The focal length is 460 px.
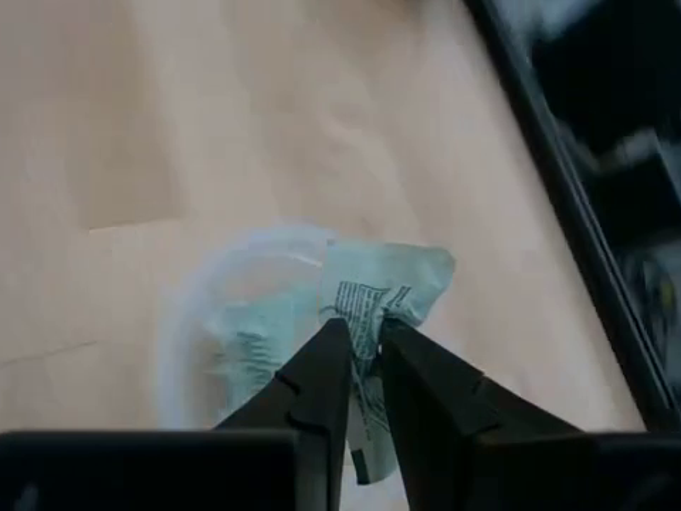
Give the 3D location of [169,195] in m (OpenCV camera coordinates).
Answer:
(-0.078, -0.027, 0.205)

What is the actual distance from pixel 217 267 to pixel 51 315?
0.069m

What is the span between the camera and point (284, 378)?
0.240ft

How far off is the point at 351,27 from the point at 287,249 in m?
0.184

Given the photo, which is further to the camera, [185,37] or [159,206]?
[185,37]

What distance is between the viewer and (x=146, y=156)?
205 millimetres

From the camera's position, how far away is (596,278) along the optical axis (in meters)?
0.382

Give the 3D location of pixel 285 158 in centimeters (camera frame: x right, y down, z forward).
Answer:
(-3.0, -5.3, 25.0)

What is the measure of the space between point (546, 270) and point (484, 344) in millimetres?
105

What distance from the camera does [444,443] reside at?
0.222 feet

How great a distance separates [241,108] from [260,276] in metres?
0.094

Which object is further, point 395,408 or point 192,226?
point 192,226

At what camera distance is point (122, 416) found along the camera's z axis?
0.542 ft

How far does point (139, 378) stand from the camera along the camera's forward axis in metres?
0.173

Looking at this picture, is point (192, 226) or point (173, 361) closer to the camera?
point (173, 361)

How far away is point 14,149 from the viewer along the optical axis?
0.574 feet

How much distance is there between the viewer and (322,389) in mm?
69

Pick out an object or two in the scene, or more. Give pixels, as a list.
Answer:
- round clear cup (203, 334)
